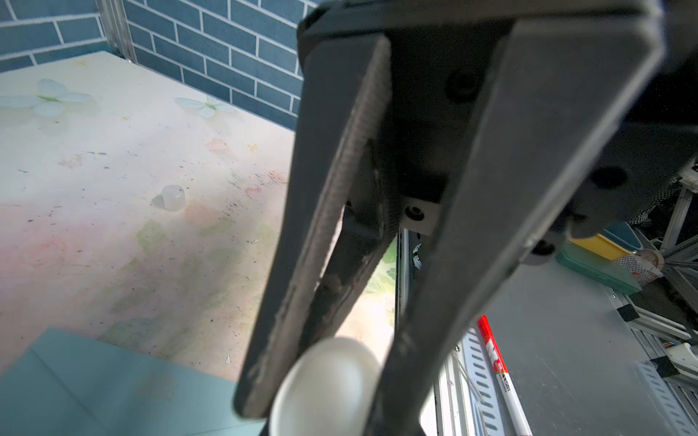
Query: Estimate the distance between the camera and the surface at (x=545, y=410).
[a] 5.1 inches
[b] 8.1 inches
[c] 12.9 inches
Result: c
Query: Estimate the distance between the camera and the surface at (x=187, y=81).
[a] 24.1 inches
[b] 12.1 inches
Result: a
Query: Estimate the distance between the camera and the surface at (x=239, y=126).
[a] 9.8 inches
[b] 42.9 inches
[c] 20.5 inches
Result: c
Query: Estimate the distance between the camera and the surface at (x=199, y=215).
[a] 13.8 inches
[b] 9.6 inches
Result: a
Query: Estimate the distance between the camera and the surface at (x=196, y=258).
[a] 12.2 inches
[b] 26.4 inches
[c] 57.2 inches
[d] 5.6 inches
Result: a
